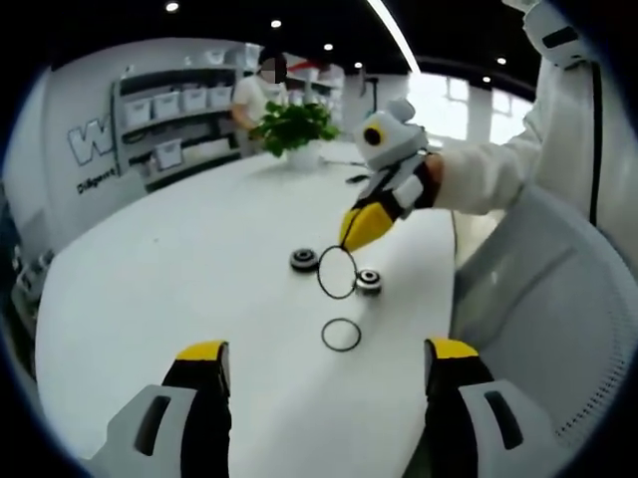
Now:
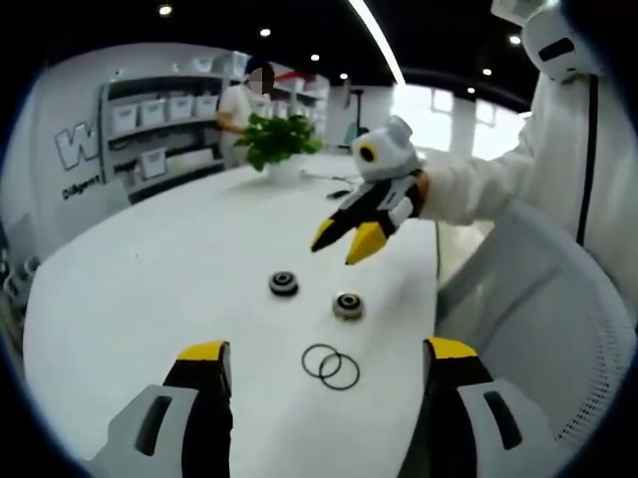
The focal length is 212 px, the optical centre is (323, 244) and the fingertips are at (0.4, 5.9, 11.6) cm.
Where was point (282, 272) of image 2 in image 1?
[303, 249]
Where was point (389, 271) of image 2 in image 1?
[407, 250]
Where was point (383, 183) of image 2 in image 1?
[393, 166]
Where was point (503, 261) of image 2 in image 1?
[519, 242]
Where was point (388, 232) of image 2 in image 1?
[394, 213]
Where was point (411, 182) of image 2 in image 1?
[418, 161]
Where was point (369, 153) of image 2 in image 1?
[375, 135]
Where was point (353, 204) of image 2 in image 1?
[374, 190]
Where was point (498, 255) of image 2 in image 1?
[513, 238]
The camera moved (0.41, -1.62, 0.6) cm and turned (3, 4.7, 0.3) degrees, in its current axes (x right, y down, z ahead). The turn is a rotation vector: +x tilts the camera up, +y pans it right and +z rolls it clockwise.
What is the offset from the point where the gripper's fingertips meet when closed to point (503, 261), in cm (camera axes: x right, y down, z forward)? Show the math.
Match in image 1: (519, 242)
Lens distortion: too large to triangulate
Depth by eye ≈ 20.0 cm
Right of the camera ≈ 23.3 cm
Down from the camera ≈ 2.2 cm
From the fingertips = (right, down, depth) - fingertips = (23.3, 2.2, 20.0) - (0.4, 5.9, 11.6) = (22.9, -3.7, 8.4) cm
Between the fingers? no
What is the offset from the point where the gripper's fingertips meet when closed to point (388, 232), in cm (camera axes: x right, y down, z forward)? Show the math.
Match in image 1: (394, 213)
Lens distortion: too large to triangulate
Depth by eye ≈ 22.1 cm
Right of the camera = (x - centre x) × depth / focal length = (388 - 323) × 22.1 / 212 = 6.8 cm
Down from the camera = (y - centre y) × depth / focal length = (232 - 244) × 22.1 / 212 = -1.3 cm
From the fingertips = (right, down, depth) - fingertips = (6.8, -1.3, 22.1) - (0.4, 5.9, 11.6) = (6.4, -7.2, 10.5) cm
Between the fingers? no
